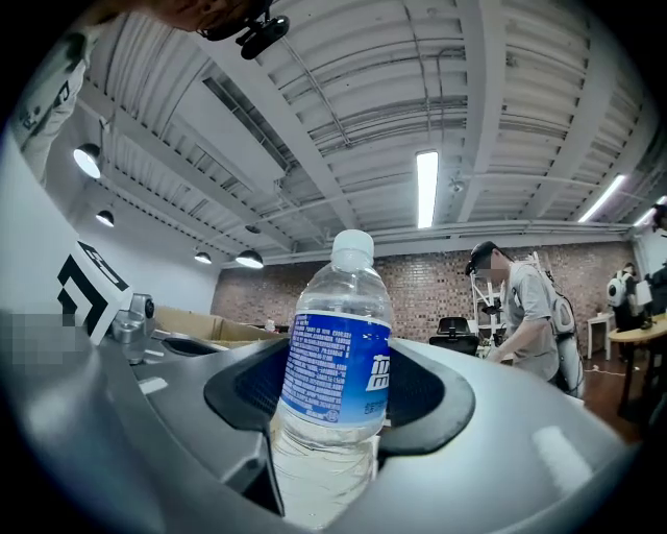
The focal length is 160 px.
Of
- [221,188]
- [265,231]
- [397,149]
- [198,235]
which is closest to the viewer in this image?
[397,149]

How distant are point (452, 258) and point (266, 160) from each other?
10.696 ft

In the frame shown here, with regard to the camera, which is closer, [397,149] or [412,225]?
[397,149]

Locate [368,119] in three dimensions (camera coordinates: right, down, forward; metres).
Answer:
(0.339, -1.494, 1.276)

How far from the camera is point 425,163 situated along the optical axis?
1.114 m

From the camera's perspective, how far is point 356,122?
1.328 metres

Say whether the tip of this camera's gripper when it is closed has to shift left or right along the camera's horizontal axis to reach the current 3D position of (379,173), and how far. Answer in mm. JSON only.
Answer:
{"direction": "right", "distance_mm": 608}

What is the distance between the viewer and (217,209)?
2900 millimetres

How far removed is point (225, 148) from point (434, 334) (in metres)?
3.855

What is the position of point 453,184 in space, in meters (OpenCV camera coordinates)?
(1.252, -0.837, 1.328)

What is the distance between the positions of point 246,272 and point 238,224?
5.970 ft

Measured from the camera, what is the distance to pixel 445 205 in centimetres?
226.1

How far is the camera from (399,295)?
8.755 feet

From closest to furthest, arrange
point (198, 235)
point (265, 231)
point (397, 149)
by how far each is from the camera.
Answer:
1. point (397, 149)
2. point (265, 231)
3. point (198, 235)

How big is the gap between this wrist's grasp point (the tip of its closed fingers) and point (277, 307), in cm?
399.1

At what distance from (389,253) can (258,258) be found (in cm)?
247.0

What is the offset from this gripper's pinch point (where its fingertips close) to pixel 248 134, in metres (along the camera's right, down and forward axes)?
(-0.878, -1.362, 1.095)

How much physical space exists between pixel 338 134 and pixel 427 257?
2.468 m

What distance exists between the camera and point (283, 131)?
4.102 ft

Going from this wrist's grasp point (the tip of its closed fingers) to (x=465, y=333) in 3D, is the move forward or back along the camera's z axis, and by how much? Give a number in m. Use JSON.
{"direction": "forward", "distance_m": 1.102}

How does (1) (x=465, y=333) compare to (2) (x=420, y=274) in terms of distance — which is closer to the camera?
(1) (x=465, y=333)

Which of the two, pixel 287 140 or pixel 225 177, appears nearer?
pixel 287 140

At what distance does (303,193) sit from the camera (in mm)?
2437

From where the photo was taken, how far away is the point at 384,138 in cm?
144.9

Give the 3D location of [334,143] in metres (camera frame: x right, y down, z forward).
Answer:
(-0.021, -1.419, 1.599)

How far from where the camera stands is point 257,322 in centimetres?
377.1

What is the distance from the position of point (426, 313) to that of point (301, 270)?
2831mm
